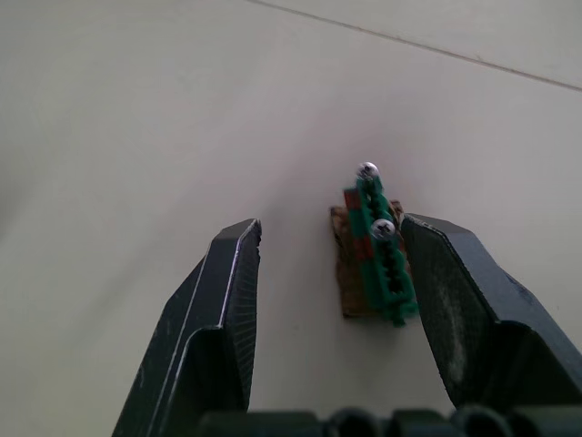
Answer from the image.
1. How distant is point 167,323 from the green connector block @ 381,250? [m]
Roughly 0.069m
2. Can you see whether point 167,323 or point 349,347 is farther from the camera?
Point 349,347
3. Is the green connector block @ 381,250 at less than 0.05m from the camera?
No
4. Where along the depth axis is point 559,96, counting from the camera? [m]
Roughly 0.151m
